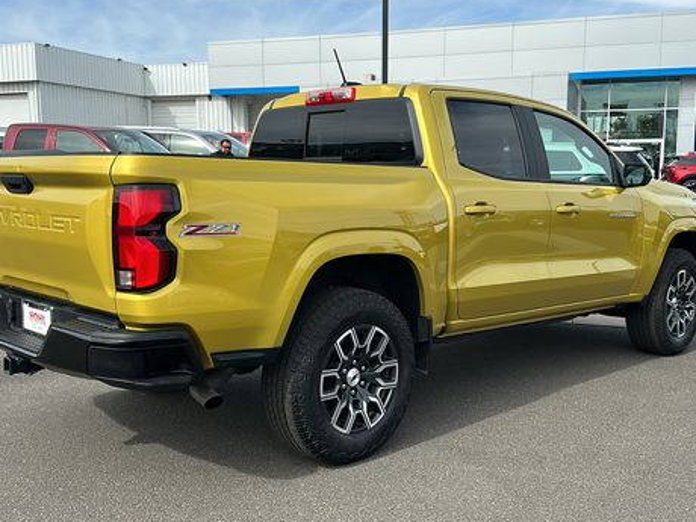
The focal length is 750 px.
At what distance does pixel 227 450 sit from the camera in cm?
383

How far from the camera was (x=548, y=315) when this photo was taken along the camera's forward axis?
15.7 feet

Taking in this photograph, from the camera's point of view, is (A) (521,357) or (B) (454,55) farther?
(B) (454,55)

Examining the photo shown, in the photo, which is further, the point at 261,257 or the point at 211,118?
the point at 211,118

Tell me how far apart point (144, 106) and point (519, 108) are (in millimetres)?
38014

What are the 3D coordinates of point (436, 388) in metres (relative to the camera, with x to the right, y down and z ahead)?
(0.59, 0.84, 4.94)

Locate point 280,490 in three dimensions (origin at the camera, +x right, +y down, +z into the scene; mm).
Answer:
(-304, 1039, 3366)

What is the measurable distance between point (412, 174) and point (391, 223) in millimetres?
348

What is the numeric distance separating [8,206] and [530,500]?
9.06 ft

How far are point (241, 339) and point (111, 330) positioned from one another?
0.54 metres

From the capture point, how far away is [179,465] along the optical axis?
3641 millimetres

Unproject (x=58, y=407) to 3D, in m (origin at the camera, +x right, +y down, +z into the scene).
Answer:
(-1.74, 0.88, 4.46)

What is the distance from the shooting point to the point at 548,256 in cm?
464

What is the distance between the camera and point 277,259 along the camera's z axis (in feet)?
10.6

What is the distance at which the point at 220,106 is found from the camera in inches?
1465

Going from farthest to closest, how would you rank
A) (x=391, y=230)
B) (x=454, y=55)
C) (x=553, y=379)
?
(x=454, y=55) → (x=553, y=379) → (x=391, y=230)

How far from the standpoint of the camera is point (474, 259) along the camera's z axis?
13.6 feet

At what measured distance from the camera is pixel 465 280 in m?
4.10

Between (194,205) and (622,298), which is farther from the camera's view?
(622,298)

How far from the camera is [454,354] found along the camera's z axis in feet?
19.2

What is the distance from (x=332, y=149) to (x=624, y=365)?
2.76 meters

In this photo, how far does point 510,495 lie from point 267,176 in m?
1.77

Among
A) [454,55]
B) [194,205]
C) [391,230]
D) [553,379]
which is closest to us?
[194,205]
